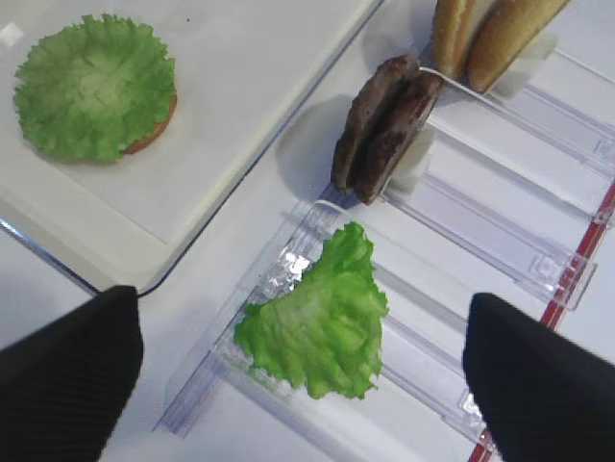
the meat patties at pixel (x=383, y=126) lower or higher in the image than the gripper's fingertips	Higher.
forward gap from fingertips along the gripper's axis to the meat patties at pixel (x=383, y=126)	15.5 centimeters.
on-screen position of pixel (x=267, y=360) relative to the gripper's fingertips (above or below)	Below.
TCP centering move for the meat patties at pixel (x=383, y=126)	Right 4.2 centimeters / up 1.9 centimeters.
